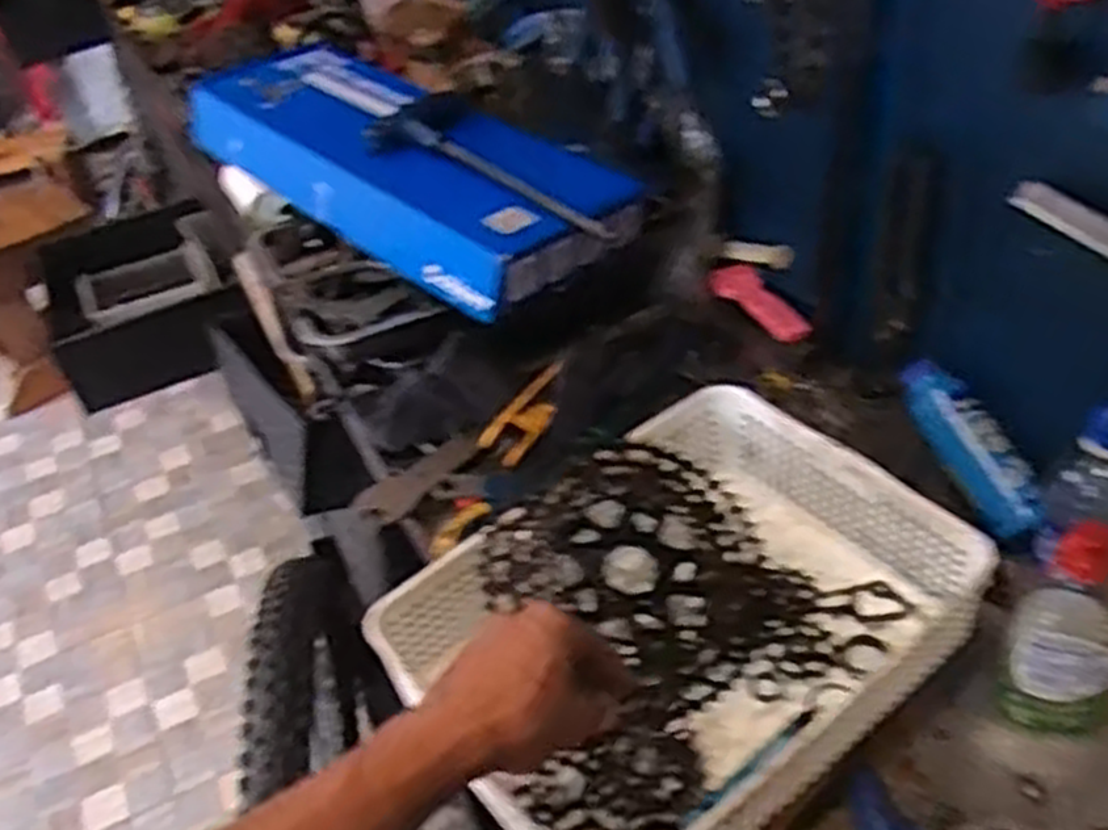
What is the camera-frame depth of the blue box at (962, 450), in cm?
79.4
